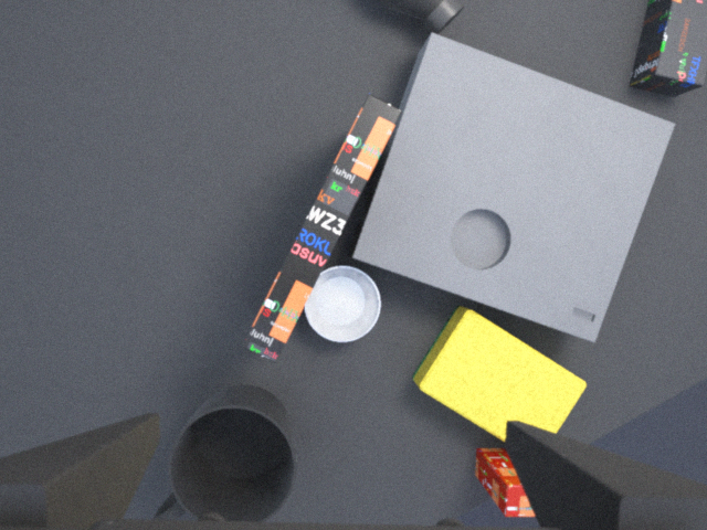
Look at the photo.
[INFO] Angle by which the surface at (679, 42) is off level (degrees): 0
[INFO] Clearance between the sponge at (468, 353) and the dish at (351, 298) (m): 0.055
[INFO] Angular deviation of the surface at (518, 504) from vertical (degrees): 90
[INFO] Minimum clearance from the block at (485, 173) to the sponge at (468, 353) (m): 0.008
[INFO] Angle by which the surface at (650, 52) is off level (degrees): 90
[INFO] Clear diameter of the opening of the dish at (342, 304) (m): 0.058
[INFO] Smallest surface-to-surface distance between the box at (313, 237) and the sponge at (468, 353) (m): 0.114
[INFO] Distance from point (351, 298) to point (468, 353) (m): 0.103
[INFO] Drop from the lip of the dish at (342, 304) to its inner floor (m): 0.023
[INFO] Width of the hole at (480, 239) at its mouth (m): 0.046
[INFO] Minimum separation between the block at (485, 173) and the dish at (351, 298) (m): 0.007
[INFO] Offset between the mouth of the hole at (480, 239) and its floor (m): 0.011
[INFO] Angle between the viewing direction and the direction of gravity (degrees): 6
